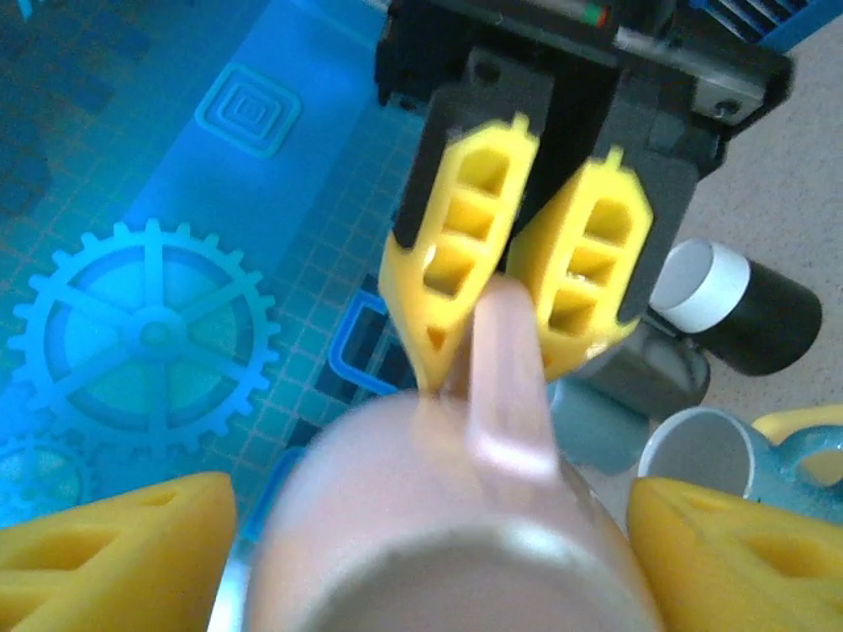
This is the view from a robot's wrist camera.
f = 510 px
How far ahead of the fingertips is the black mug located at (744, 312), measured along the gripper's pointing direction? A rough figure will do.
=> 0.28 meters.
The gripper needs to line up with the black mug located at (744, 312); what side-to-side move does that take? A rough figure will do.
=> Right by 0.24 meters.
